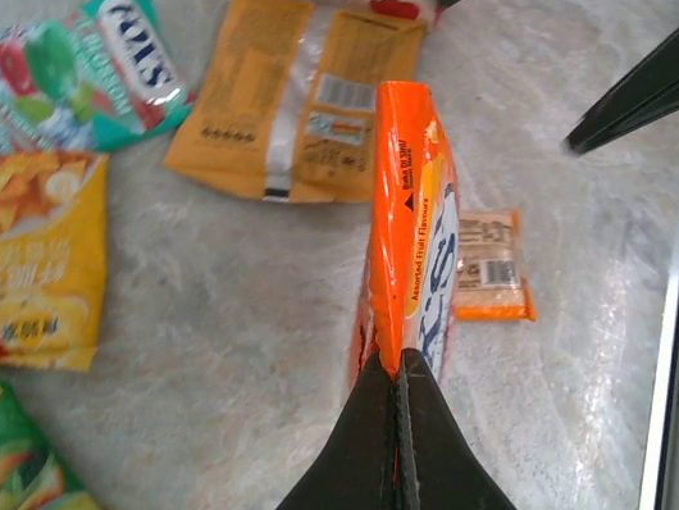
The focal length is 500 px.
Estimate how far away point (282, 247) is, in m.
0.340
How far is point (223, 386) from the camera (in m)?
0.303
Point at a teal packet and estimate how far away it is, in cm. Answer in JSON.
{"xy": [87, 80], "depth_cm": 34.9}
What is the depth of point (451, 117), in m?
0.385
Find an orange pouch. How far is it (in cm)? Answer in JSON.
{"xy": [409, 278], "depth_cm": 9.5}
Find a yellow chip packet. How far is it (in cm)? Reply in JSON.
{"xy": [45, 196], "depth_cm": 32.4}
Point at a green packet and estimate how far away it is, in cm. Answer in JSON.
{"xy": [24, 477], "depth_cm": 26.1}
